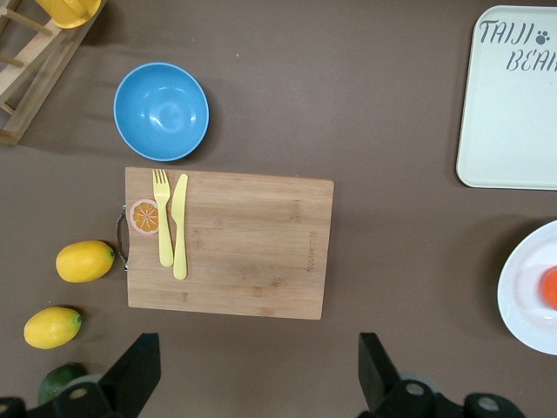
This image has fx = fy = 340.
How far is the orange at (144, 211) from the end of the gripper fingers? 43.0 centimetres
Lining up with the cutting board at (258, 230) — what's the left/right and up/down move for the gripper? 2.8 centimetres to the left, 0.1 centimetres up
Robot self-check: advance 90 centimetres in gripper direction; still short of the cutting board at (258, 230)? No
